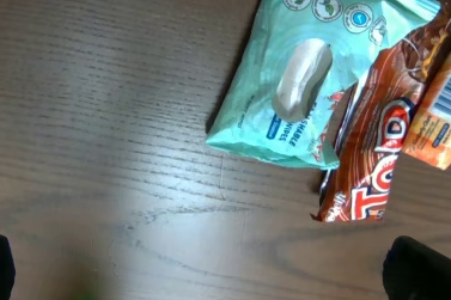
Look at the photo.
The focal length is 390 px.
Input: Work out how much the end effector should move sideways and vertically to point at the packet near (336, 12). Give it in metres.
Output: 0.065 m right, 0.038 m up
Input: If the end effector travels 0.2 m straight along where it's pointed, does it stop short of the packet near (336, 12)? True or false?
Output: false
